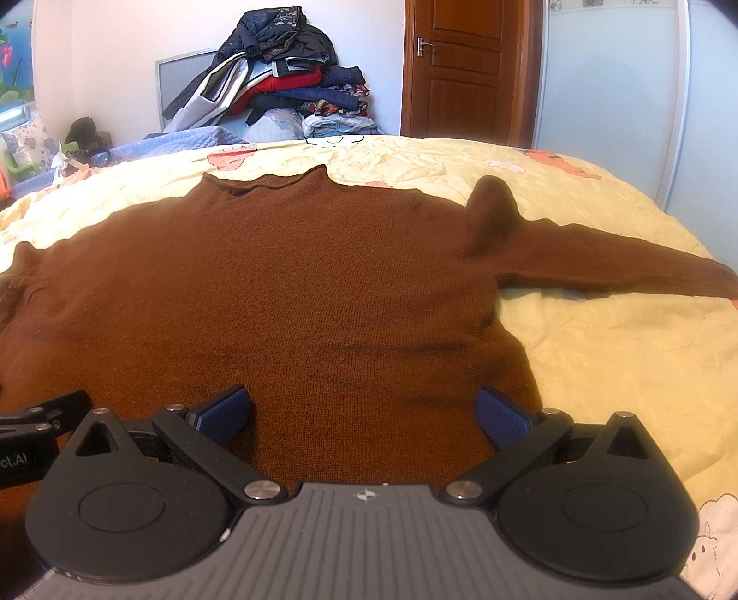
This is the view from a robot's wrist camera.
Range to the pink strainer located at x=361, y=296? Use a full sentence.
This photo doesn't show any pink strainer.
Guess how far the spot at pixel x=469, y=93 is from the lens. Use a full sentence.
The spot at pixel x=469, y=93 has a depth from the camera of 205.0 centimeters.
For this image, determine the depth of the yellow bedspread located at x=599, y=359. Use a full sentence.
The image puts the yellow bedspread located at x=599, y=359 at a depth of 15.9 centimeters.
